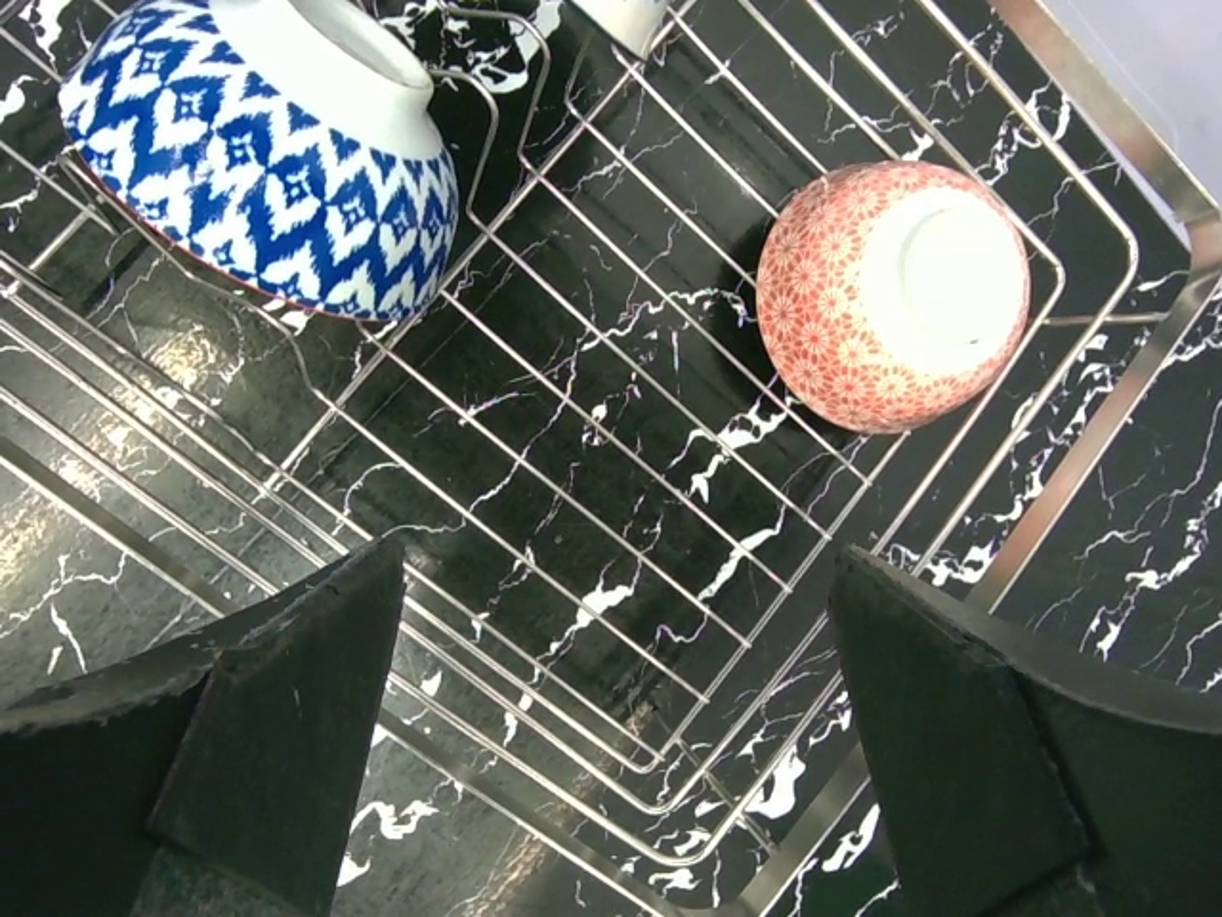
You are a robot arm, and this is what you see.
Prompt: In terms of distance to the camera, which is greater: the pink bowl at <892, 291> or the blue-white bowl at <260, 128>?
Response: That would be the pink bowl.

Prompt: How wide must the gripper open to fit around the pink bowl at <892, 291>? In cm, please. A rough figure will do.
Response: It's about 10 cm across.

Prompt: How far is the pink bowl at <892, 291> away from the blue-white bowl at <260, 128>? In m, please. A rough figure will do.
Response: approx 0.21 m

